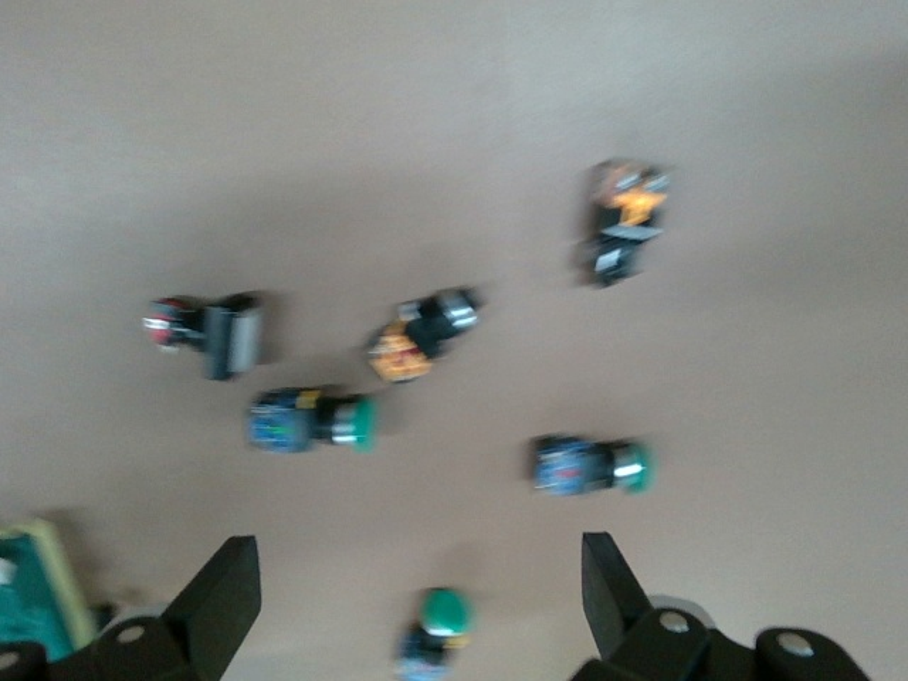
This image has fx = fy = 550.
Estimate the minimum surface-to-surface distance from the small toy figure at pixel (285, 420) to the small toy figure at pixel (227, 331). 2 centimeters
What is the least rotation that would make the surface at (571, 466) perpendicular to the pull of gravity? 12°
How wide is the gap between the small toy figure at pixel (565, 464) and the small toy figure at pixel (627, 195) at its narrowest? 11 centimeters
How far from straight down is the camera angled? 20°
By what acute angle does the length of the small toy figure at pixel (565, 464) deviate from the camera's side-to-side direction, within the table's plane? 0°
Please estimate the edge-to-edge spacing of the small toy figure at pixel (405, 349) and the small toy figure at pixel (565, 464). 10 centimeters
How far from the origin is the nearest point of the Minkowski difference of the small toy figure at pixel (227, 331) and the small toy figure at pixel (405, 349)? 7 centimeters
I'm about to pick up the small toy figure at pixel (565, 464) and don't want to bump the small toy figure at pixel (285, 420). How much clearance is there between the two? 11 centimeters
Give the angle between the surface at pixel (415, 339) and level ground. 1°
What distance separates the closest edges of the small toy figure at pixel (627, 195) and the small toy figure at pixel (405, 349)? 7 centimeters
